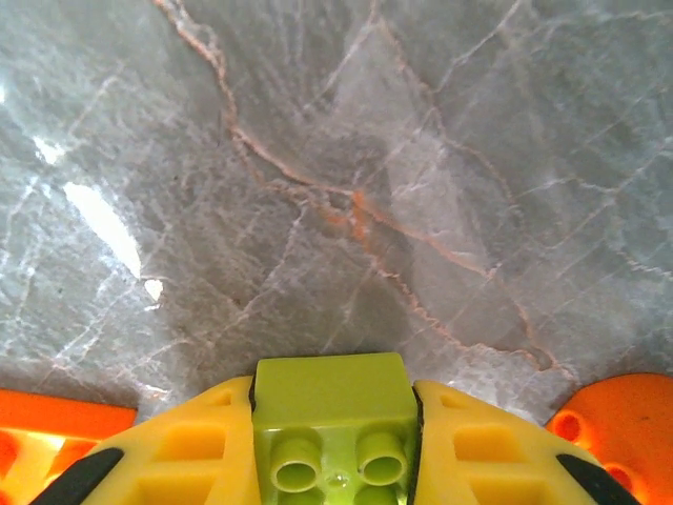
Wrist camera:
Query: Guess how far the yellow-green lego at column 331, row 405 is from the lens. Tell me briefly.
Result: 3.1 in or so.
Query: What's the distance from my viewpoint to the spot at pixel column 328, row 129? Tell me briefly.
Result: Depth: 2.9 in.
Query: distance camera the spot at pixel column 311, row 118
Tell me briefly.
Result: Somewhere near 2.9 in.
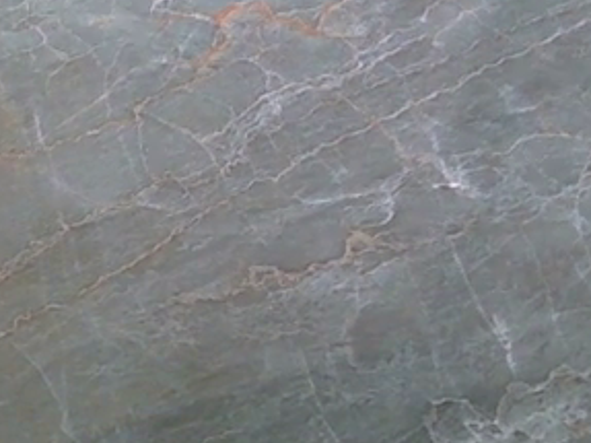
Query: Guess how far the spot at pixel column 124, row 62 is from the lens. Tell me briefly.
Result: 8.6 in or so.
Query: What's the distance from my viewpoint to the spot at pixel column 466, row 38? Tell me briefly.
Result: Depth: 8.5 in.
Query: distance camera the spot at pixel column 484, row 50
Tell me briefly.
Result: Somewhere near 8.4 in.
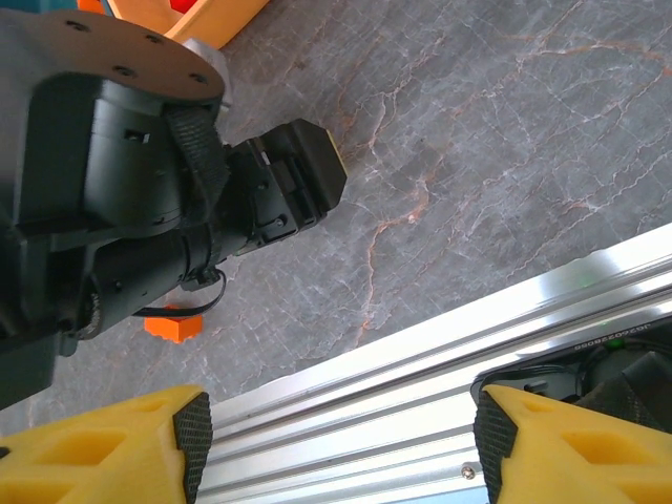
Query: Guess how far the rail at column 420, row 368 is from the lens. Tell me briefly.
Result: 12.7 in or so.
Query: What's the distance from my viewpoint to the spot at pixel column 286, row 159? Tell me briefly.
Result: Depth: 9.6 in.
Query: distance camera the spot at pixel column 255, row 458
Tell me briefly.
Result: Somewhere near 16.3 in.
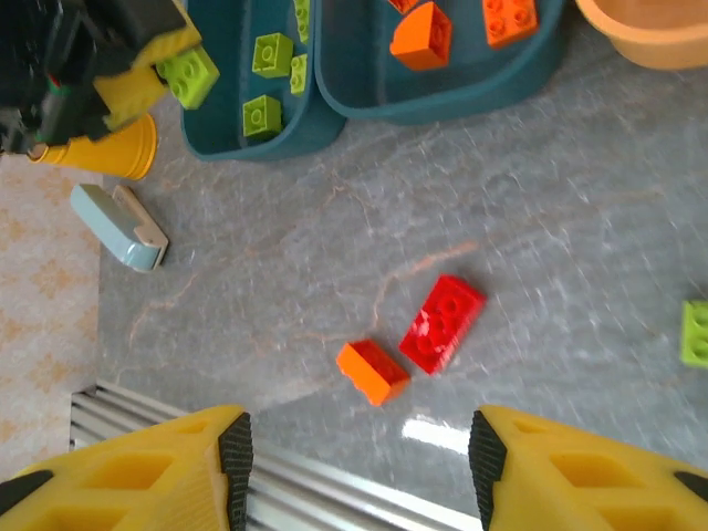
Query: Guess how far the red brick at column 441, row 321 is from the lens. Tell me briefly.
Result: 11.6 in or so.
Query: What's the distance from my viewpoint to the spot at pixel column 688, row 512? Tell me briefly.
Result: Depth: 2.1 in.
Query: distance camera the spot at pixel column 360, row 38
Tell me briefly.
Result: Somewhere near 13.6 in.
